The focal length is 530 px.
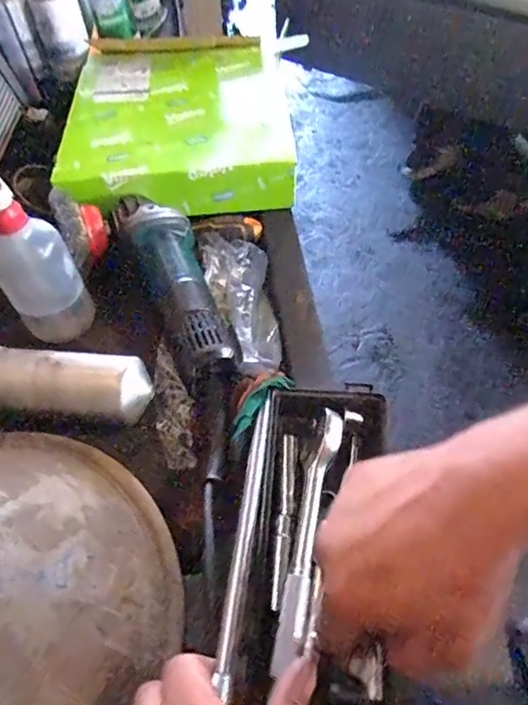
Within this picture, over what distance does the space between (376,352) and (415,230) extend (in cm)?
58.4

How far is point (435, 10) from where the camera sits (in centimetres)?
127.0

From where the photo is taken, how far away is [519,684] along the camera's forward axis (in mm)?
453

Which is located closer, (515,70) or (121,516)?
(121,516)

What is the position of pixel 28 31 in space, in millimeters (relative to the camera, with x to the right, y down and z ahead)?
(-343, -467, 765)

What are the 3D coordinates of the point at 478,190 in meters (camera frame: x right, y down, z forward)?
(0.727, -0.550, 1.784)

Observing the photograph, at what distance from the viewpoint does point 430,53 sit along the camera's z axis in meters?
1.44

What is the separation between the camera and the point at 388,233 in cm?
187.6

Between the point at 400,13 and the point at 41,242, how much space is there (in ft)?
4.17

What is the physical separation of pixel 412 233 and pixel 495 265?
0.30 m

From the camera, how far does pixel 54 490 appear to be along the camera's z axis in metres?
0.37

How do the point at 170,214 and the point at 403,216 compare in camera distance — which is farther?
the point at 403,216

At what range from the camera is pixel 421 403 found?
5.002ft

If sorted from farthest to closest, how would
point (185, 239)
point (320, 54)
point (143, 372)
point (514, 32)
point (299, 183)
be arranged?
1. point (299, 183)
2. point (320, 54)
3. point (514, 32)
4. point (185, 239)
5. point (143, 372)

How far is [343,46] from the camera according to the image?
5.131 feet

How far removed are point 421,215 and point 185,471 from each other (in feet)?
5.61

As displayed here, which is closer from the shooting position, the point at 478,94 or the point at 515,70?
the point at 515,70

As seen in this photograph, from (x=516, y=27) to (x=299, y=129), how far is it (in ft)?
4.44

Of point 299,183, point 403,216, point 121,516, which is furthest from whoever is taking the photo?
point 299,183

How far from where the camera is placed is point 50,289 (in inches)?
19.28

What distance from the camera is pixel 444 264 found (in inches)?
71.36

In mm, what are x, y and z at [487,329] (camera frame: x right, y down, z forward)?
(713, -74, 1677)

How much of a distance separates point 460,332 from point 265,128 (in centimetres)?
121.7
